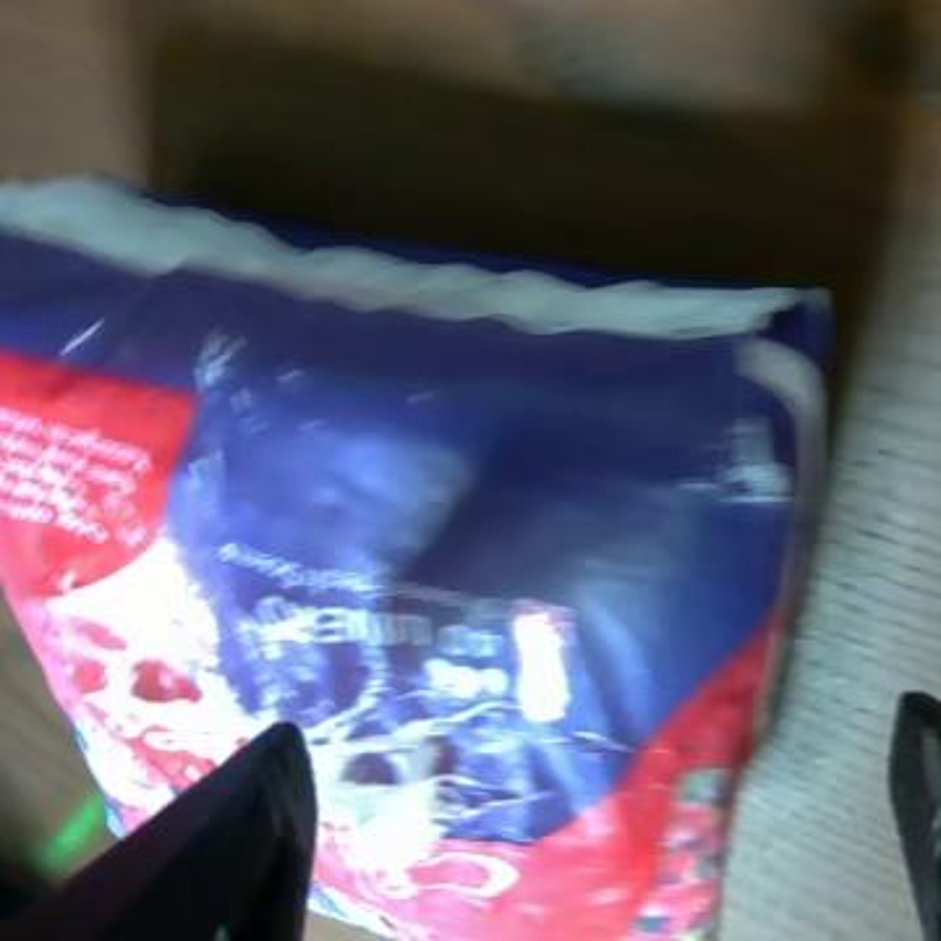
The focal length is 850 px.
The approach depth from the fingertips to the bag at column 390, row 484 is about 0.01 m.
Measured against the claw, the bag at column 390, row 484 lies left.
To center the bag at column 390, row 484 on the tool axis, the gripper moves 0.02 m left and 0.03 m up.
